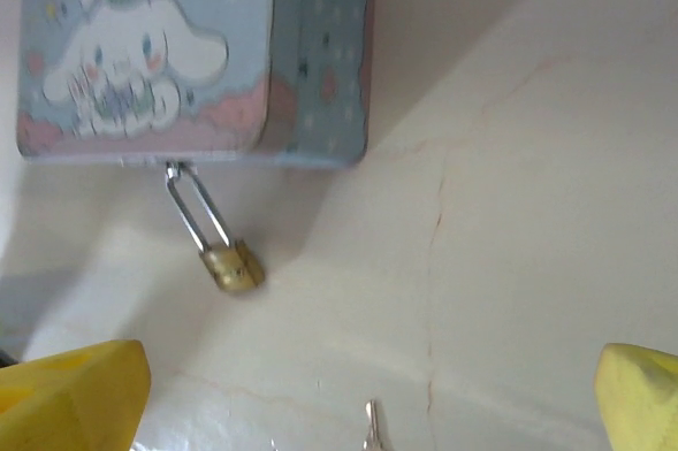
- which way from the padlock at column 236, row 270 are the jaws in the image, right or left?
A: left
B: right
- B
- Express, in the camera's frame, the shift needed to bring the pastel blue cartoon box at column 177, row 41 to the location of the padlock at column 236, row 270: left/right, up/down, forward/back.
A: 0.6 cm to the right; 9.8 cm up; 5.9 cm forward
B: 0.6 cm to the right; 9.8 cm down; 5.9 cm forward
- B
